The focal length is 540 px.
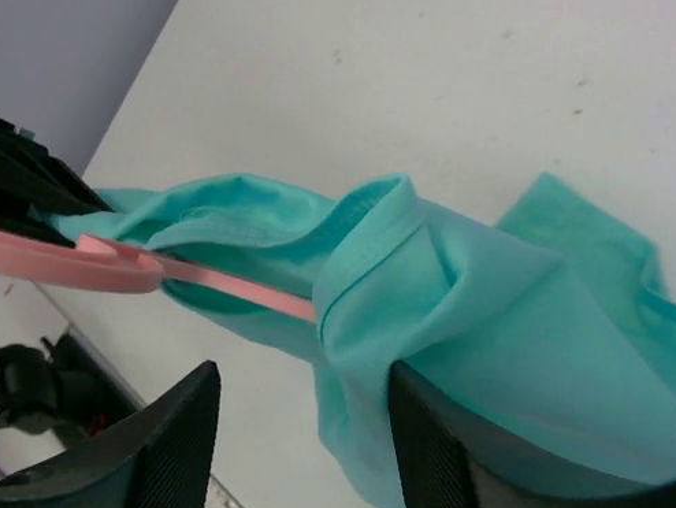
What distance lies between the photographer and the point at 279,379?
1.828ft

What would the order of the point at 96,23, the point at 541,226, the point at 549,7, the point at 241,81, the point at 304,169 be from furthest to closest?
the point at 96,23 > the point at 241,81 > the point at 304,169 > the point at 549,7 > the point at 541,226

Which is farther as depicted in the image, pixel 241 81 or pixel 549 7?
pixel 241 81

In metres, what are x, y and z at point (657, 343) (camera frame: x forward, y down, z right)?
(0.419, 0.068, 0.245)

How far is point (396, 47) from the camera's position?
0.594 m

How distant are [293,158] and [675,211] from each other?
37.1 centimetres

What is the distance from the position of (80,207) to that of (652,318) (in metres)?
0.411

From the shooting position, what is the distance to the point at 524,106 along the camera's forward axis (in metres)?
0.517

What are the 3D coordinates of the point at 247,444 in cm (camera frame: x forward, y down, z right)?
(55.5, 20.2, -9.7)

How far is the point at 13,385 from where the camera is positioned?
532 mm

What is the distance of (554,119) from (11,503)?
520mm

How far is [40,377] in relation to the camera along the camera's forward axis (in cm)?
56.1

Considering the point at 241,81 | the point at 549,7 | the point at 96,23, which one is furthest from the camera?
the point at 96,23

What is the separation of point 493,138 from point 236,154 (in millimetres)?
302

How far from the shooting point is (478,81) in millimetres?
543

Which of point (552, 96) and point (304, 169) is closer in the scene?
point (552, 96)

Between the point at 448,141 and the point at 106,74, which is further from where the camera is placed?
the point at 106,74

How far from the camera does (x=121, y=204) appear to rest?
25.8cm

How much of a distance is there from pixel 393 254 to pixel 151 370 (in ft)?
1.863

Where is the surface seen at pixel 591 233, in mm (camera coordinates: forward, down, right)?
(462, -17, 212)

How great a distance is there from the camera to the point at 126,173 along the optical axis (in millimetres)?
736

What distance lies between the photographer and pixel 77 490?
2.95 inches

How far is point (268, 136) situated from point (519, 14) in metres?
0.290
